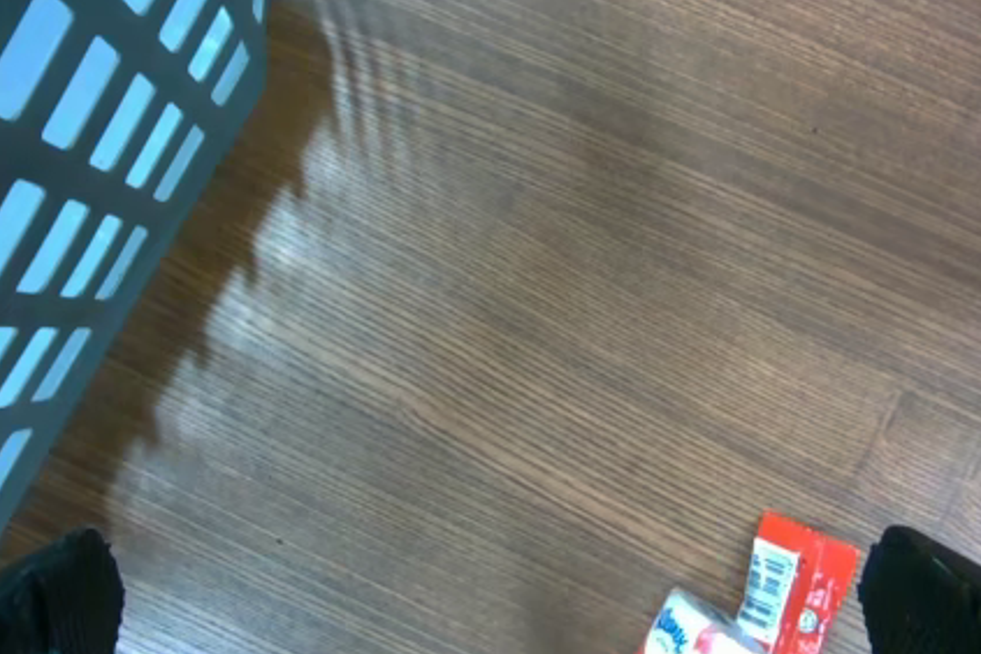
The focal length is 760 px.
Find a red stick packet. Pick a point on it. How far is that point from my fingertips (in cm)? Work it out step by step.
Where the fingertips would meet: pixel (488, 572), depth ≈ 9.5 cm
Red stick packet: pixel (801, 573), depth ≈ 26.9 cm
Forward = object depth - fingertip depth = 26.9 - 9.5 = 17.4 cm
Right of the fingertips ≈ 11.1 cm
Down from the fingertips ≈ 6.3 cm
Straight-line distance = √(forward² + right² + down²) = √(17.4² + 11.1² + 6.3²) = 21.6 cm
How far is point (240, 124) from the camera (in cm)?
28.5
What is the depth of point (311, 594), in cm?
27.7
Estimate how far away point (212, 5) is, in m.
0.211
